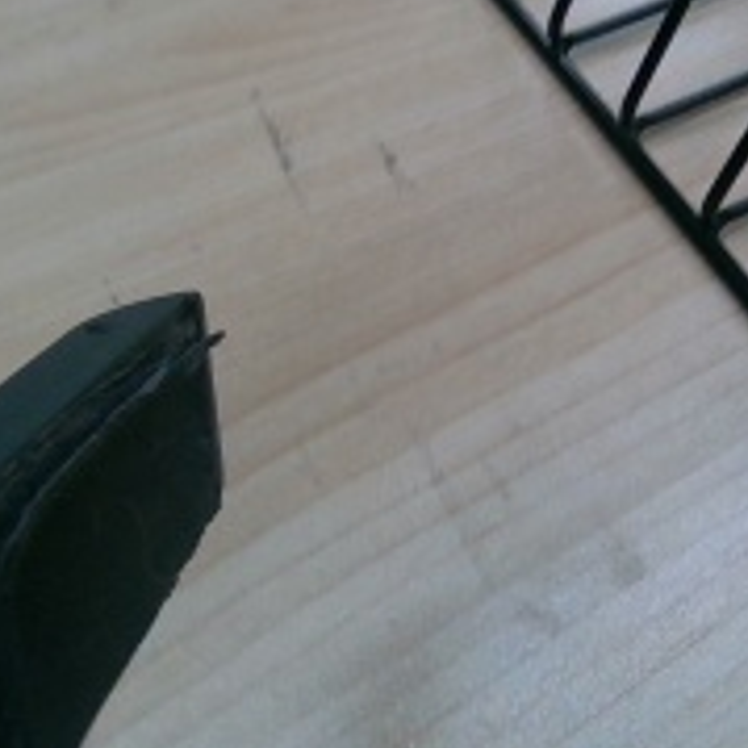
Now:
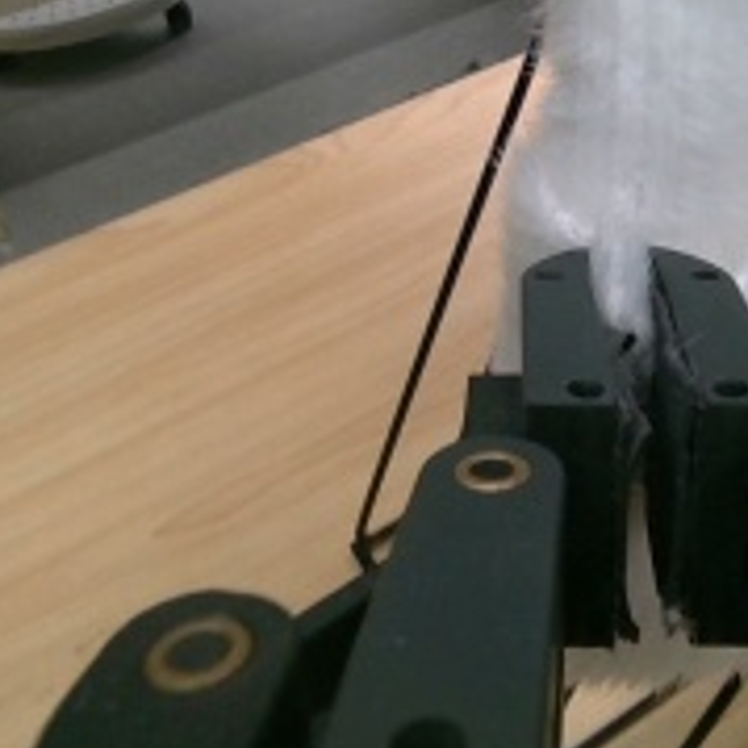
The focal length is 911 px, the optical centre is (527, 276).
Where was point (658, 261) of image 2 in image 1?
out of view
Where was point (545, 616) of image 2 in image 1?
on the gripper
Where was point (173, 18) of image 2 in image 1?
out of view
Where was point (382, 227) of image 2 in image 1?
out of view
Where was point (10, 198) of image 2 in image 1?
out of view
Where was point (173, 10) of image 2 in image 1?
out of view
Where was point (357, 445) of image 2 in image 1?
out of view
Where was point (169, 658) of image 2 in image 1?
on the gripper
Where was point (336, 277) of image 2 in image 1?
out of view
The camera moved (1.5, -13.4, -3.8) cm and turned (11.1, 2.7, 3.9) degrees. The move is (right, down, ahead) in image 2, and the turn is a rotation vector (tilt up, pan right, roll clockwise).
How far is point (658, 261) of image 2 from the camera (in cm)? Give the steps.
Same point in image 1: out of view, so can't triangulate
Depth: about 10.3 cm
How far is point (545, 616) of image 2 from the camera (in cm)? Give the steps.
Same point in image 1: it moves with the camera, so can't triangulate
Depth: about 5.5 cm
